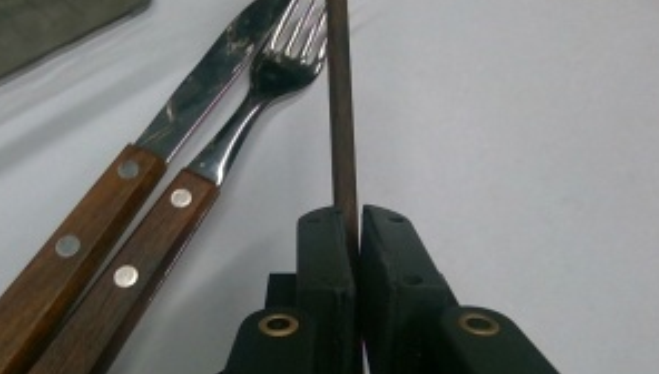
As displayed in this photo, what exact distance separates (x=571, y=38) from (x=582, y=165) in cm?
7.1

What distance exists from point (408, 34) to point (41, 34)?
0.451 ft

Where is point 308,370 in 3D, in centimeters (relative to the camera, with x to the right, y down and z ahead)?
(-0.3, 2.3, 6.0)

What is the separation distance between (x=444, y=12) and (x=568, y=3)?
0.065 meters

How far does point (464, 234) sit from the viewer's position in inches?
6.27

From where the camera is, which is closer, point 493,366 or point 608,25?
point 493,366

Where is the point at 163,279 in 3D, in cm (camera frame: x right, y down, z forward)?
(-4.6, 2.5, 12.9)

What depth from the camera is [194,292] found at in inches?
5.26

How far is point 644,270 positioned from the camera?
0.538 ft

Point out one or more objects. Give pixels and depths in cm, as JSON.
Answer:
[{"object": "thin dark brown chopstick", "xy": [339, 116], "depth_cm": 12.4}, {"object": "wooden-handled knife", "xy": [201, 83], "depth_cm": 16.9}]

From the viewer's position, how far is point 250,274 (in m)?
0.140

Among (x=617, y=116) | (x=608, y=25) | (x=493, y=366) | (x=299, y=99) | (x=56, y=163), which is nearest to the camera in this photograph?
(x=493, y=366)

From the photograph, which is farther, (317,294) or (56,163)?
(56,163)

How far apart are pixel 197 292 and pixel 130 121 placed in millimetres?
65

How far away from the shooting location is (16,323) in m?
0.111

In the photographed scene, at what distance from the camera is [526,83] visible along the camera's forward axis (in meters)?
0.202

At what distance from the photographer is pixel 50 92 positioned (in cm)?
16.1

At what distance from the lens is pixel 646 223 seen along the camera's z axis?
0.573 feet
